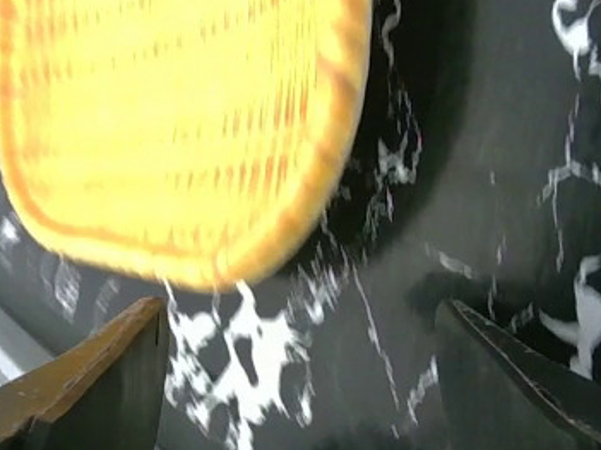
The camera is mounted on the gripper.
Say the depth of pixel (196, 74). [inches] 7.9 inches
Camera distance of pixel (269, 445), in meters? 0.198 meters
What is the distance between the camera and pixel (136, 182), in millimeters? 220 millimeters
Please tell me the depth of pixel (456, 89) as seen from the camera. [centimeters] 15.1 centimeters
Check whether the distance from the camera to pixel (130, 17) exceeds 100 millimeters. Yes
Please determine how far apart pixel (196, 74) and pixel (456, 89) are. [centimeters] 8.4 centimeters
